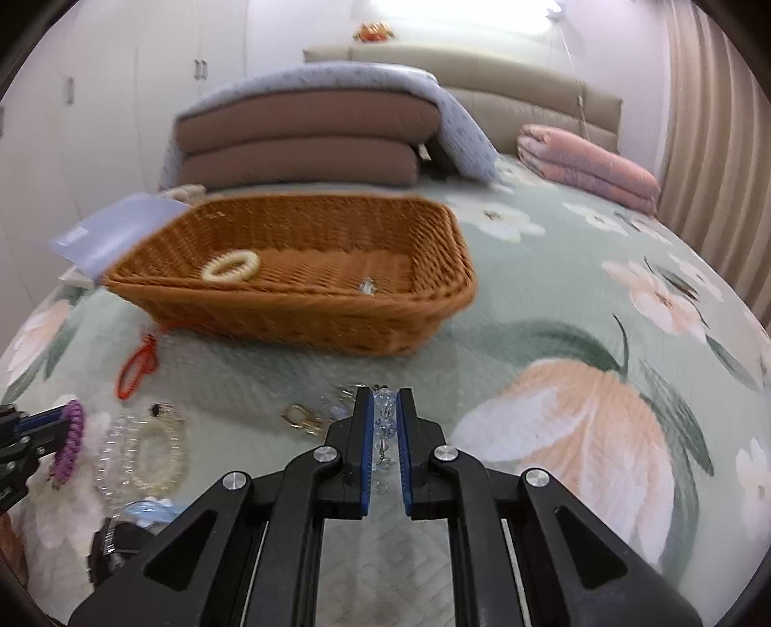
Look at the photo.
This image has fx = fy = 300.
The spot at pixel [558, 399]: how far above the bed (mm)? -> Approximately 0 mm
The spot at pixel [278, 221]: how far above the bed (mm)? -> Approximately 38 mm
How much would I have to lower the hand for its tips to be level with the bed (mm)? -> Approximately 37 mm
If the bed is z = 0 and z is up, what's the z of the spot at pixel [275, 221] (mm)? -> Approximately 38 mm
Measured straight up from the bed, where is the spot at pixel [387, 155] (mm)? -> Approximately 65 mm
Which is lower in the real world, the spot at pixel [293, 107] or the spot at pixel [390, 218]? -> The spot at pixel [390, 218]
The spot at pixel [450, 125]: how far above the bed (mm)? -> Approximately 142 mm
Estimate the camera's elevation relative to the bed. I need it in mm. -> Approximately 148 mm
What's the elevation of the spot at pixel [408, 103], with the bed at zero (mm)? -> Approximately 181 mm
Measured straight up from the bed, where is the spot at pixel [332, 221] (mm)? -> Approximately 38 mm
